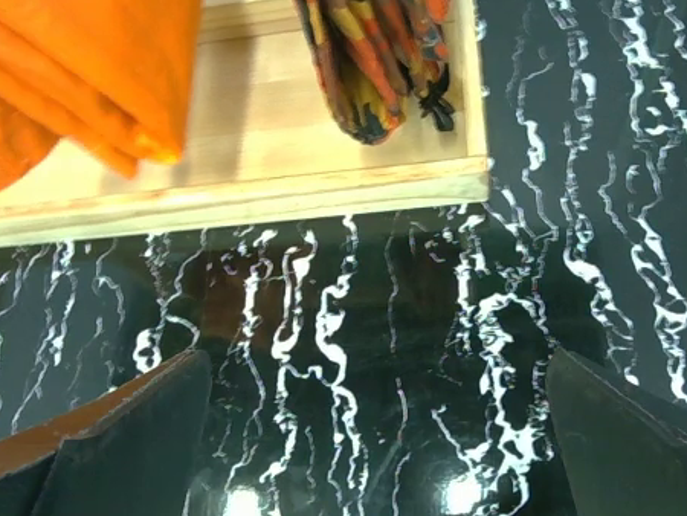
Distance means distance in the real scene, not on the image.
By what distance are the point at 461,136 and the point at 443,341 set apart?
0.625ft

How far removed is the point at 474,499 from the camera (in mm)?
439

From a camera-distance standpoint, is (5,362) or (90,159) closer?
(5,362)

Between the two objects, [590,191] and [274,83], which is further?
[274,83]

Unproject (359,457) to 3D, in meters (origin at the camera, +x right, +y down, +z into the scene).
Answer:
(0.013, 0.159, 0.470)

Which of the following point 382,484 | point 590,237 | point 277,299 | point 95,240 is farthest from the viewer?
point 95,240

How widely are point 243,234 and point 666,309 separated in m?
0.376

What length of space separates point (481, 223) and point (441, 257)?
47mm

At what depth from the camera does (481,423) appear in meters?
0.459

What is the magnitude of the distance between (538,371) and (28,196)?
1.754 feet

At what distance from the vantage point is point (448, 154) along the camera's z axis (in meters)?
0.550

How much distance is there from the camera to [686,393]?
0.434m

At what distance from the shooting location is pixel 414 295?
0.513 metres

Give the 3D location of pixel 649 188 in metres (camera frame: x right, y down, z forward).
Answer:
(0.265, -0.060, 0.503)

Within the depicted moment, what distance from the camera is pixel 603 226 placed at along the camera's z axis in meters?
0.499

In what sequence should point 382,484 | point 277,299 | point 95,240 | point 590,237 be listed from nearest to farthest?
point 382,484
point 590,237
point 277,299
point 95,240

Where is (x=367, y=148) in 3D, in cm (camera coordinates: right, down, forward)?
(2.3, -10.3, 57.4)

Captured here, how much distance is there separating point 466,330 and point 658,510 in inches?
16.11

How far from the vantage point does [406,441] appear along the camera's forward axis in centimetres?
46.7

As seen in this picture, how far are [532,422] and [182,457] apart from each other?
37.8 centimetres

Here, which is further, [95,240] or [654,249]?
[95,240]

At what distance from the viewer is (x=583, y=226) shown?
503 millimetres

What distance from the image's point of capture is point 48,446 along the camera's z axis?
0.290 ft
